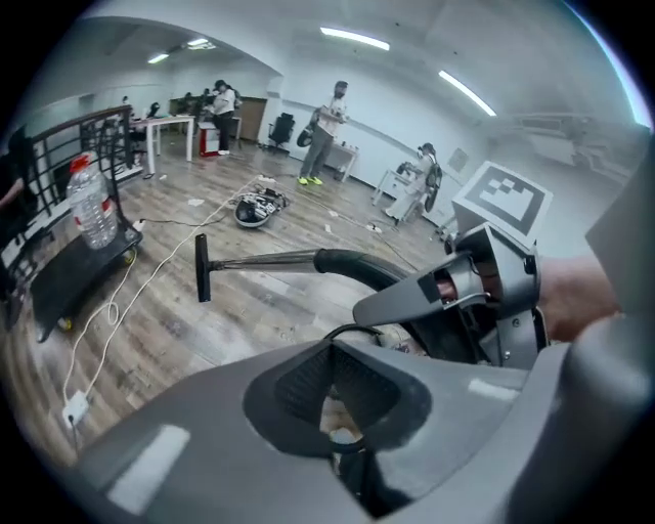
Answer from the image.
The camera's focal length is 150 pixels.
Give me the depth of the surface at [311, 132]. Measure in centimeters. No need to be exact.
211 cm.
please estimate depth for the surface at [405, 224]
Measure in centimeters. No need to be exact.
293 cm.
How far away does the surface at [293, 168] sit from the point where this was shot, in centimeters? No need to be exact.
296 cm.
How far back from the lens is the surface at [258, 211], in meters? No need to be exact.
1.22 m.
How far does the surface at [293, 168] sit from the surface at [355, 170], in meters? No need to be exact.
1.89 m.
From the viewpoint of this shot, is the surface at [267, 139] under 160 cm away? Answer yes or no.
No.
